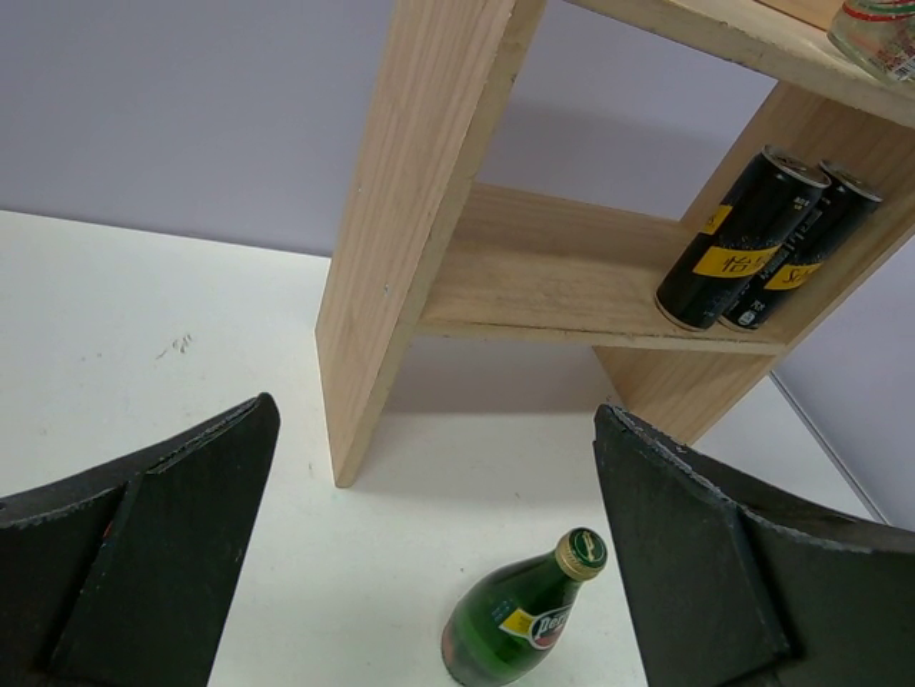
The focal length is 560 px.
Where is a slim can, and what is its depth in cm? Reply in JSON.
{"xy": [769, 199], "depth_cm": 39.9}
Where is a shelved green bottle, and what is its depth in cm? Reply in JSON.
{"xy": [503, 629], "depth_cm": 36.7}
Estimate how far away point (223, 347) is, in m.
0.57
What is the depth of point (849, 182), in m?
0.42
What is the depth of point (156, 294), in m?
0.59
